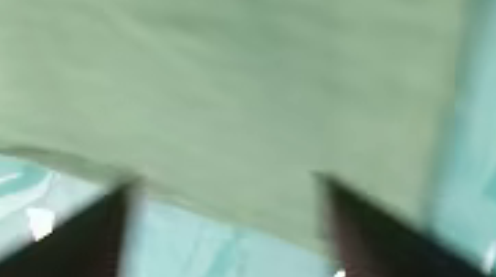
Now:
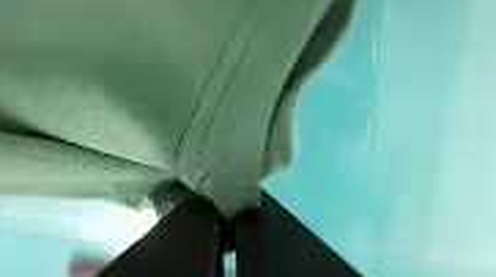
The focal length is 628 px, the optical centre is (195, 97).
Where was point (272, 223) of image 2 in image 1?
on the gripper
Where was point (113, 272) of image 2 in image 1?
on the gripper
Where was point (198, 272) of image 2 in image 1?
on the gripper
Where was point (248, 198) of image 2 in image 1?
on the gripper
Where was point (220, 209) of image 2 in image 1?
on the gripper
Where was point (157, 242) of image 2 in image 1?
on the gripper
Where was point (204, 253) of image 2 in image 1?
on the gripper
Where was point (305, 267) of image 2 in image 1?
on the gripper
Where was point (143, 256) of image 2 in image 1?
on the gripper
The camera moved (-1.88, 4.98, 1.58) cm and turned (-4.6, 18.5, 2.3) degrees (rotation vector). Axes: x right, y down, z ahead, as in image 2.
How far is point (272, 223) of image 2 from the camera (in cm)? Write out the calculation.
In image 1: it moves with the camera, so can't triangulate
Estimated depth ≈ 13.4 cm
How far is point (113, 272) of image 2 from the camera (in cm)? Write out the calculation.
In image 1: it moves with the camera, so can't triangulate
Estimated depth ≈ 11.0 cm
